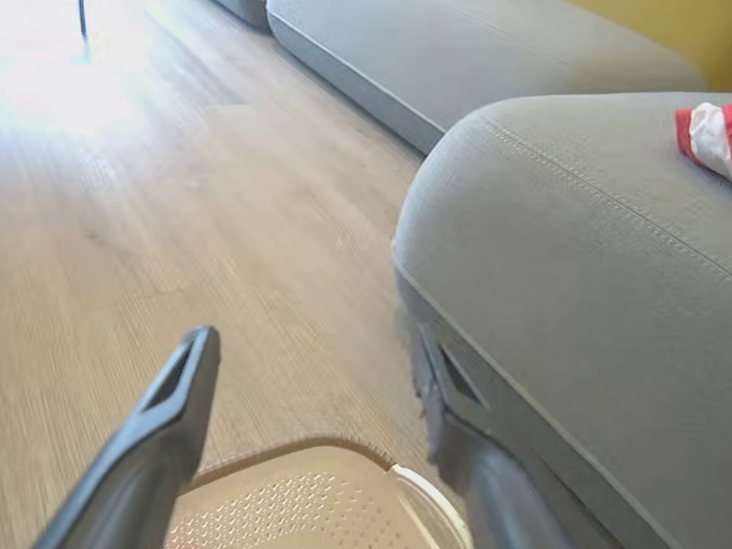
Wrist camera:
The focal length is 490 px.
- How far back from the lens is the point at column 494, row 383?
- 0.579 meters
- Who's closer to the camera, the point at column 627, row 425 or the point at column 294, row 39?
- The point at column 627, row 425
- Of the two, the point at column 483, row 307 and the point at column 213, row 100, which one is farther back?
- The point at column 213, row 100
